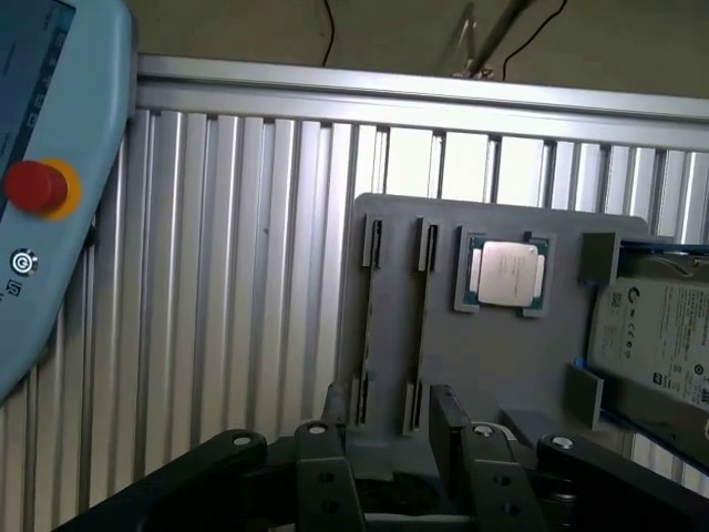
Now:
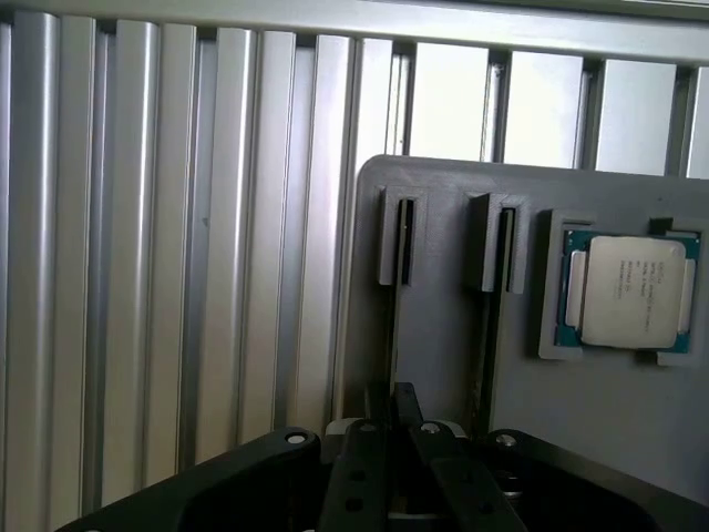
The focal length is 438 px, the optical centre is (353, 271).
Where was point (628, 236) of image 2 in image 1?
[505, 241]
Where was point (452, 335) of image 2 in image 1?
[407, 297]
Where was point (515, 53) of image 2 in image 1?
[448, 133]
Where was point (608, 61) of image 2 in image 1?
[503, 137]
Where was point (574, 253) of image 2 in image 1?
[474, 250]
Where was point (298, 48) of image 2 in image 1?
[322, 129]
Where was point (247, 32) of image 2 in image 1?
[292, 122]
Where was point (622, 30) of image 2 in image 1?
[511, 119]
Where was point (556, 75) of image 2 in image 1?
[472, 145]
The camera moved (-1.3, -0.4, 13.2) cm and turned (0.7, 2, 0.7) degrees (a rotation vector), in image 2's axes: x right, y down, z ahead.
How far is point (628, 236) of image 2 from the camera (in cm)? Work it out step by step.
In image 1: (505, 241)
Lens distortion: small
Without the rotation = (505, 241) rotated by (-0.7, -2, -0.7) degrees = (488, 245)
Shift in x = 488 - 628 = -140 px
Pixels from centre = 488 - 353 = 135 px
Depth = (focal length * move right - pixels from centre * move ahead) / shift = (438 * (-1.3) - 135 * 13.2) / (-140) = (-569.4 - 1782) / (-140) = -2351.4 / (-140) = 16.8 cm
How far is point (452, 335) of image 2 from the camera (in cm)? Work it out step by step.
In image 1: (407, 297)
Lens distortion: small
Without the rotation = (407, 297) rotated by (-0.7, -2, -0.7) degrees = (392, 302)
Shift in x = 392 - 452 = -60 px
Pixels from centre = 392 - 353 = 39 px
Depth = (focal length * move right - pixels from centre * move ahead) / shift = (438 * (-1.3) - 39 * 13.2) / (-60) = (-569.4 - 514.8) / (-60) = -1084.2 / (-60) = 18.1 cm
